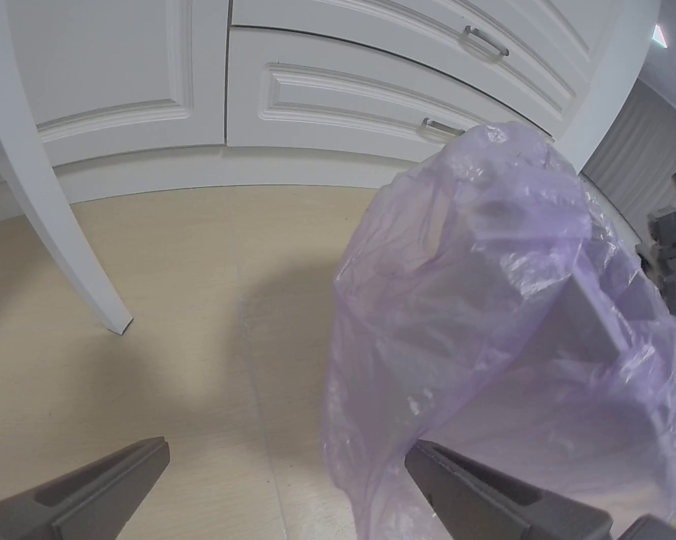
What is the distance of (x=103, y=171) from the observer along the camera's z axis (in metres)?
0.32

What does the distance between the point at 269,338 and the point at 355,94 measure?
1.306 ft

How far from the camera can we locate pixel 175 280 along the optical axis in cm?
29.4

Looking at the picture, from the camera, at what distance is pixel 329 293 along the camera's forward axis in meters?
0.35

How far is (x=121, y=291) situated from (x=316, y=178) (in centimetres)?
39.7

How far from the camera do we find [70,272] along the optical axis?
150mm

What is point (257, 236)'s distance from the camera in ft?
1.27

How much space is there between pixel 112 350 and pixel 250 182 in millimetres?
368

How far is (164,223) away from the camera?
1.163 feet

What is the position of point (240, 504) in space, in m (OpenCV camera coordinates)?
(-0.078, 0.205, 0.162)

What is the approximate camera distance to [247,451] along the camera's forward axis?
0.644ft

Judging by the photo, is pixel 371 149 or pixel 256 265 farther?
pixel 371 149

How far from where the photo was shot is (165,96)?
0.956 ft

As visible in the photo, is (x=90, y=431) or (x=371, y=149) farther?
(x=371, y=149)

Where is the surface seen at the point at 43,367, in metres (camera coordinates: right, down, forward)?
(-0.323, 0.095, 0.162)

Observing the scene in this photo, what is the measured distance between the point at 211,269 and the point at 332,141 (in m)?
0.31

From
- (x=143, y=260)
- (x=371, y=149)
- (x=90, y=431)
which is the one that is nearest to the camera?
(x=90, y=431)

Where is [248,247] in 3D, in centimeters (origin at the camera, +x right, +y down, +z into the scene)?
(-12.8, -3.5, 36.8)

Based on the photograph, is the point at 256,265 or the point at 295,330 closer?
the point at 295,330

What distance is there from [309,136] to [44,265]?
0.47 m

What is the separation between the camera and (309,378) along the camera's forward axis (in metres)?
0.27

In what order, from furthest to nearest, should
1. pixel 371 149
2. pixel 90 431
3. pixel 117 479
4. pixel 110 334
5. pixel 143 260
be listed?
pixel 371 149 → pixel 143 260 → pixel 110 334 → pixel 90 431 → pixel 117 479

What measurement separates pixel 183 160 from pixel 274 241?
21.2 cm
